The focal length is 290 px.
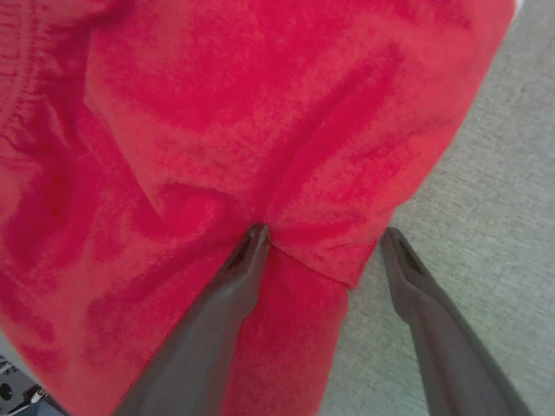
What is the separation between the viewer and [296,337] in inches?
4.14

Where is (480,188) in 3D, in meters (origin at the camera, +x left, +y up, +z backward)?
(-0.068, 0.007, -0.088)

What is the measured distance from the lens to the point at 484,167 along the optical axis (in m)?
0.087

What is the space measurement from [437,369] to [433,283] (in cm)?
2.2

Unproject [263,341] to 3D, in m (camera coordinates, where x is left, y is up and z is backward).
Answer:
(0.005, -0.050, -0.108)

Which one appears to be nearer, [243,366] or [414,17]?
[414,17]

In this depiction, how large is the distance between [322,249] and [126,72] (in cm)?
10.2

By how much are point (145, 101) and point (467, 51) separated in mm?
117

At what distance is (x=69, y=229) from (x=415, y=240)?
0.143 metres

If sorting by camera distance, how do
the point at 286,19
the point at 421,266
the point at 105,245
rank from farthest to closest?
the point at 105,245
the point at 286,19
the point at 421,266

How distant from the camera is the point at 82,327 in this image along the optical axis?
0.129 metres

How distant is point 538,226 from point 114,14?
174mm

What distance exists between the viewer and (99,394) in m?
0.126

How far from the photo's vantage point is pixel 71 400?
4.93 inches

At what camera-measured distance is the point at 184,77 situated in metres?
0.113

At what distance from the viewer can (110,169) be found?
128 millimetres

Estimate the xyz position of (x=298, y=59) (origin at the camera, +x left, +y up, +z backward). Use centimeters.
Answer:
(-0.7, 5.3, -10.1)

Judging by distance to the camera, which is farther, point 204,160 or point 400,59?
point 204,160

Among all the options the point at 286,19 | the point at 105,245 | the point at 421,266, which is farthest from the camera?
the point at 105,245

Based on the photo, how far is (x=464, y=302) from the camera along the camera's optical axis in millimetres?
90

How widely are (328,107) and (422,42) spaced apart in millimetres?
37

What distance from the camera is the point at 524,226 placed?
8.4 cm

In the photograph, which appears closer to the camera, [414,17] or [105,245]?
[414,17]
